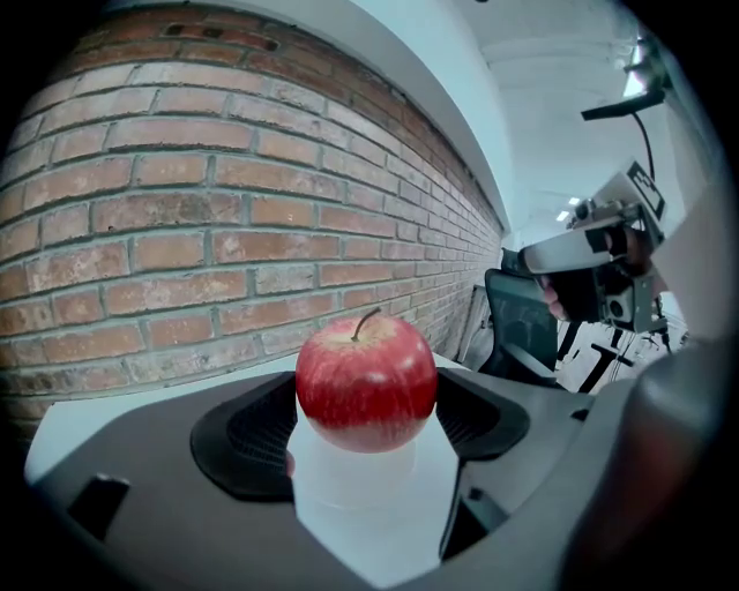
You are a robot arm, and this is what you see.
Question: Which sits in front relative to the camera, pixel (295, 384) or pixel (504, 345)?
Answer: Pixel (295, 384), by the look of it.

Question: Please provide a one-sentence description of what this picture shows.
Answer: A red apple is positioned between the dark fingers of a gripper above a white surface, with a brick wall behind it and an office-style chair to the right.

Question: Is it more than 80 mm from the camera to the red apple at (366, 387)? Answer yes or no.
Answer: no

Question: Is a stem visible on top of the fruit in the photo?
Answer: Yes, it is.

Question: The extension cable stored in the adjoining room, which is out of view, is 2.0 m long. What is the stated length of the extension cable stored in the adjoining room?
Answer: 2.0 m

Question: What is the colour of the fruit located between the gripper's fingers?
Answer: Mostly red

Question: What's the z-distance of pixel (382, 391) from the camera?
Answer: Somewhere near 57 mm.

